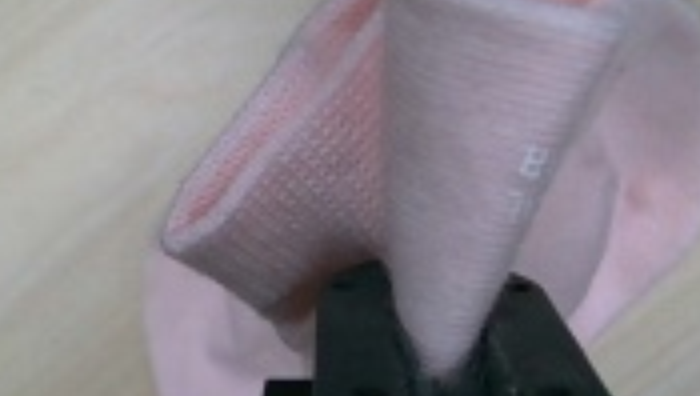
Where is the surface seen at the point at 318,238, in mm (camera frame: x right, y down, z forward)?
(-4, 6, 120)

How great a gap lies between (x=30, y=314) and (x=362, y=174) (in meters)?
0.200

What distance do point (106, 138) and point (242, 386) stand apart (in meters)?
0.091

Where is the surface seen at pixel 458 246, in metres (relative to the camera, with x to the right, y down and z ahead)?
(0.012, 0.005, 0.094)

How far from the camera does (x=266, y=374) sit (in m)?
0.269

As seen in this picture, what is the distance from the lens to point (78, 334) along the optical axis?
0.275m

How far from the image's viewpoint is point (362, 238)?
12.1 cm

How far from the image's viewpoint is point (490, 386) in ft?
0.309

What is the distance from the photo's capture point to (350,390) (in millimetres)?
83

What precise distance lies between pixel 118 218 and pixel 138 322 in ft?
0.112

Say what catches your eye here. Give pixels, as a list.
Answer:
- pink sock (462, 114)

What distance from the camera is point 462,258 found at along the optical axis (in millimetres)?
94

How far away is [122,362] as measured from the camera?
273mm

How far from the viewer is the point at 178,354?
0.272m
